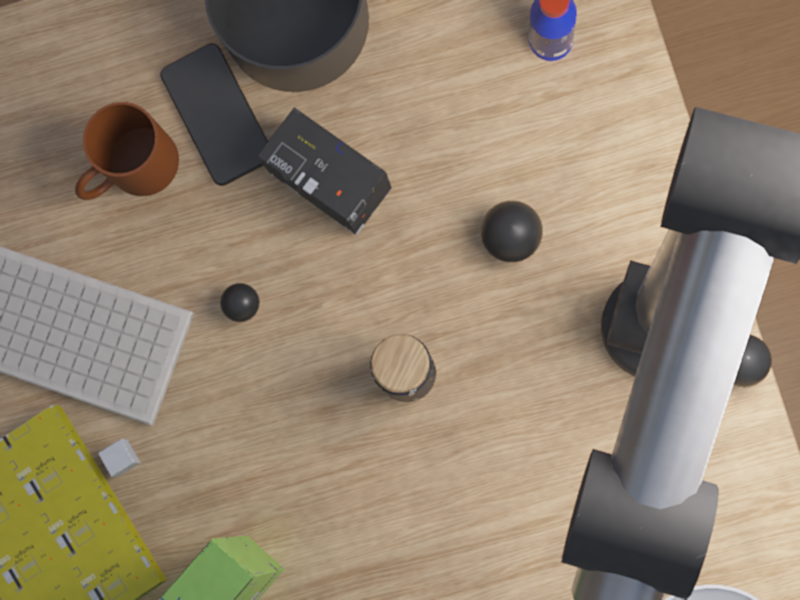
**Question:** Need depth of the jar seen at [403, 368] from the camera. Measure in cm. Leave out the unit.
**Answer:** 145

**Question:** Less than 210 cm from the camera: is that where the bottle seen at [552, 28] is? Reply YES or NO.
**Answer:** YES

**Question:** From this vantage point, how far off is the mug seen at [125, 150]? Measure in cm. Leave out the unit.
**Answer:** 162

**Question:** Estimate the camera's range to the spot at [781, 372]. Measure in cm. Leave out the unit.
**Answer:** 229

**Question:** Estimate depth: the box seen at [325, 171]. Measure in cm. Leave out the unit.
**Answer:** 152

**Question:** Please tell me the depth of the spot at [39, 580] as seen from the camera. Measure in cm. Leave out the unit.
**Answer:** 153

**Question:** Please report the distance between the lens and the spot at [37, 560]. Measure in cm. Leave out the unit.
**Answer:** 154

**Question:** From this vantage point, how far off is the spot at [578, 459]? Measure in cm. Leave out the unit.
**Answer:** 154

